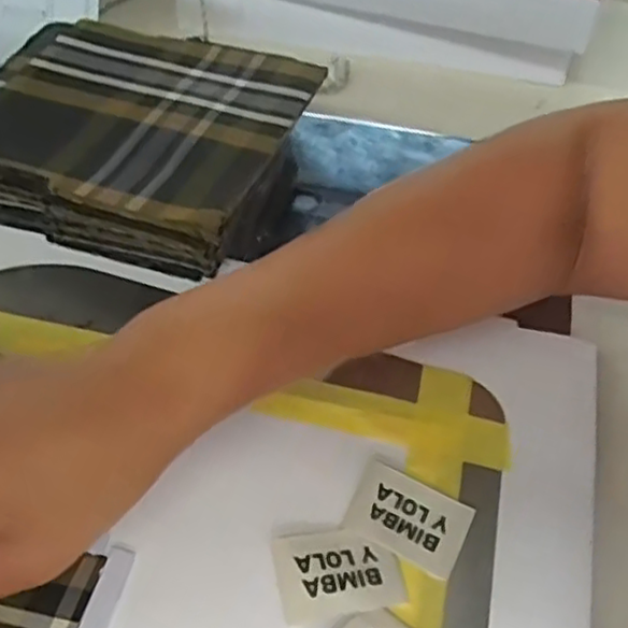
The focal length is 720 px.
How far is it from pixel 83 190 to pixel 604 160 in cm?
24.6

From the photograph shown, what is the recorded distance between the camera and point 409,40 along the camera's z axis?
551 mm

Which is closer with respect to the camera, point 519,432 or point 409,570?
point 409,570

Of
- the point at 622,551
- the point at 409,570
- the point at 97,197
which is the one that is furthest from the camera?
the point at 97,197

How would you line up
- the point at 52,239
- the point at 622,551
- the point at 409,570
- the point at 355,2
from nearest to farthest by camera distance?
the point at 409,570 → the point at 622,551 → the point at 52,239 → the point at 355,2

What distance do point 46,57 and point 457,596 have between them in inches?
14.74

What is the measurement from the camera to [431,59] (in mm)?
567

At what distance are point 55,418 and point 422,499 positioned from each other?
15.4cm

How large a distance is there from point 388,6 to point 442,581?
40.7 cm

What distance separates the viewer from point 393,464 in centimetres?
32.1

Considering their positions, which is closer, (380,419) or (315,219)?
(380,419)

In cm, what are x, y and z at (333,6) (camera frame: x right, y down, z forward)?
(1.5, -22.9, 54.5)

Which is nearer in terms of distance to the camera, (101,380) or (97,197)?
(101,380)

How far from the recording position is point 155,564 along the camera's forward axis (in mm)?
291

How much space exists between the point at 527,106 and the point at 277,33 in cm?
20.4

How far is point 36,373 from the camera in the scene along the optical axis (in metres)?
0.253

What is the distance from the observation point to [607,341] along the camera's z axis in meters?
0.396

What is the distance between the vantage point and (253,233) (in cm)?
41.2

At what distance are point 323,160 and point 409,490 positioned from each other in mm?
231

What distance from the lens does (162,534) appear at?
29.9cm

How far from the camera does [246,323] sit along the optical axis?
0.912 ft

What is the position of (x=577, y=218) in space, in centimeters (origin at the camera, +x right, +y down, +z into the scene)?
(11.6, -4.2, 31.7)

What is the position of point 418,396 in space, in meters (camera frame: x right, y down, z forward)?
(0.050, 0.039, 0.344)
